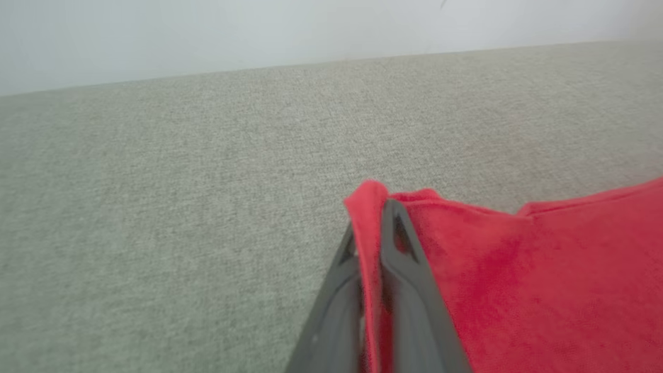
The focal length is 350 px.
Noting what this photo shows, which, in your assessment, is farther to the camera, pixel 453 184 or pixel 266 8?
pixel 266 8

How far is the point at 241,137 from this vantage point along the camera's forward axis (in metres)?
0.178

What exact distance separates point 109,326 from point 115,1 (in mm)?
341

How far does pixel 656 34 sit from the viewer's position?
46.7 cm

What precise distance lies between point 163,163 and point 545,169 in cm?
17.9

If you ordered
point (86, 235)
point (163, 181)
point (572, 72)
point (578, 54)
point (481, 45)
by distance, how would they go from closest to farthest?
point (86, 235), point (163, 181), point (572, 72), point (578, 54), point (481, 45)

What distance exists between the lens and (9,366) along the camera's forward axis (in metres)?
0.101

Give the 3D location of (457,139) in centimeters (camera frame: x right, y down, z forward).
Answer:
(6.6, -2.5, 17.3)

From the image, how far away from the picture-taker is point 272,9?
368mm

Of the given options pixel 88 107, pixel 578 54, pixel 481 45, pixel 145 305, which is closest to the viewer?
pixel 145 305

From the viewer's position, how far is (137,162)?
0.545 ft

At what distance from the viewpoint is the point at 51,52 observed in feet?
1.165

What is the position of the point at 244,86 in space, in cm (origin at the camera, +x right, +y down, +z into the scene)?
(-5.5, -6.4, 22.8)

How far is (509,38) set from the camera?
43.5cm

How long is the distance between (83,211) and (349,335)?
12.9cm

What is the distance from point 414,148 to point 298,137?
58 millimetres

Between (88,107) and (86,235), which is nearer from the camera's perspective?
(86,235)

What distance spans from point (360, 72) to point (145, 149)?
14.4 cm

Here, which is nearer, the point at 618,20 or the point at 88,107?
the point at 88,107

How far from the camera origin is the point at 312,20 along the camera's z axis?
0.380 meters

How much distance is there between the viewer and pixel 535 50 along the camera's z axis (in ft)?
0.925

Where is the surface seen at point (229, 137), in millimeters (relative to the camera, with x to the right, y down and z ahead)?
(-50, -25, 179)

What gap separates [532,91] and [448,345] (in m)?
0.216
